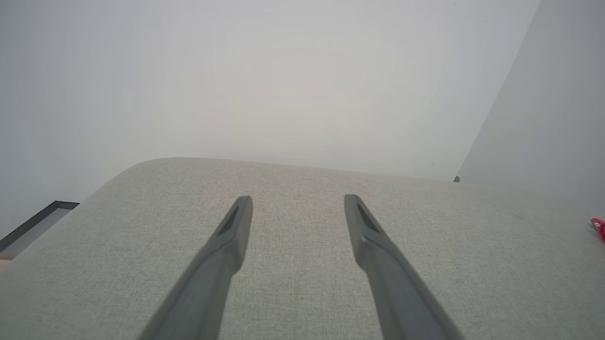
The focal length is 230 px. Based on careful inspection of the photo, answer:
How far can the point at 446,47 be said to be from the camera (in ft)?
1.991

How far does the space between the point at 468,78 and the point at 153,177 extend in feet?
2.670

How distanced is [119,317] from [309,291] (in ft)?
0.572

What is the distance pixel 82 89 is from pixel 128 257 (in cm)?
68.2

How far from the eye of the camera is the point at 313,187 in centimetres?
41.0

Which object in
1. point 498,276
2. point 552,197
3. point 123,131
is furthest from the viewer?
point 123,131

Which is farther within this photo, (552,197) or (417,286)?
(552,197)

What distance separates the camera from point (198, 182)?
40.0cm

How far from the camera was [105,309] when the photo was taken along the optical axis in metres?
0.203

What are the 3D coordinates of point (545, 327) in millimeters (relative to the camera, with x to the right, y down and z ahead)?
(254, 173, 223)

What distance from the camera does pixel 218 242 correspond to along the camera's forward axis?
7.6 centimetres

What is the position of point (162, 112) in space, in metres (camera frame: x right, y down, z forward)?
(-0.414, -0.146, 0.687)

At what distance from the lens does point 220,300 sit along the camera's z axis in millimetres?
67

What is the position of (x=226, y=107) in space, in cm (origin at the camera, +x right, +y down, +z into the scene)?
(-21.9, -15.7, 67.8)

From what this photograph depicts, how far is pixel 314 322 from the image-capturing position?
21.1 cm

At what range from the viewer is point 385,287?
0.066 m

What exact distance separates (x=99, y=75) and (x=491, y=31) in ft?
3.535

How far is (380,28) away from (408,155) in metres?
0.386

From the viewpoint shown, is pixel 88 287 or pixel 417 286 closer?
pixel 417 286

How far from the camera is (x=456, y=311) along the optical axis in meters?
0.229

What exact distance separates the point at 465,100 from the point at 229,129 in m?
0.702

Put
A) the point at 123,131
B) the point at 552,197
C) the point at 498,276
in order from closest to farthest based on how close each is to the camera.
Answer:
1. the point at 498,276
2. the point at 552,197
3. the point at 123,131
